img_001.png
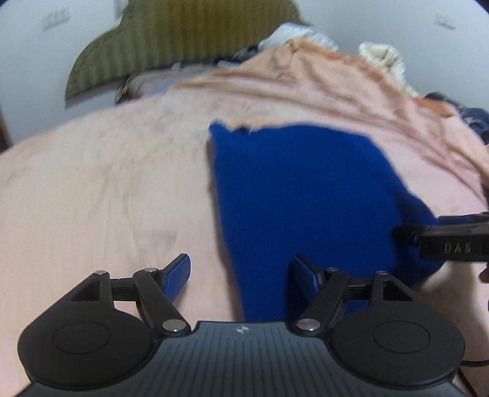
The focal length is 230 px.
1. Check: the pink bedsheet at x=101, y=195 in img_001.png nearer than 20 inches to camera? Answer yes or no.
yes
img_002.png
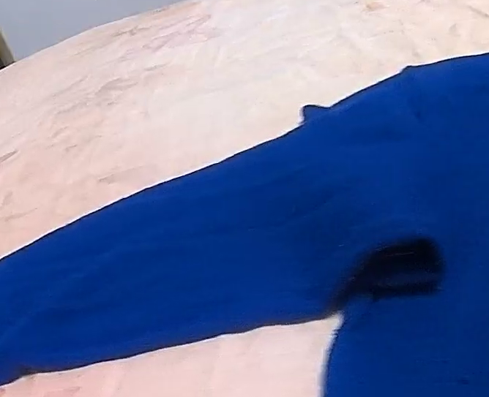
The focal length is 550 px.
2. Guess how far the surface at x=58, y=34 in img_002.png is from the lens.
about 53.3 inches
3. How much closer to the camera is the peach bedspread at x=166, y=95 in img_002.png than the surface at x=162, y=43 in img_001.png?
24.4 inches
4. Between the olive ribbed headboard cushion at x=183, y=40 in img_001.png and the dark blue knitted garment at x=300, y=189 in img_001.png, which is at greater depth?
the olive ribbed headboard cushion
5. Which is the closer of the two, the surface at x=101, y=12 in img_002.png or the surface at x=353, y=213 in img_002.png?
the surface at x=353, y=213 in img_002.png
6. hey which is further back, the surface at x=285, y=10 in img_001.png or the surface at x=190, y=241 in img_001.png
the surface at x=285, y=10 in img_001.png
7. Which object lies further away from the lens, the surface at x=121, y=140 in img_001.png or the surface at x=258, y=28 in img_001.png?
the surface at x=258, y=28 in img_001.png
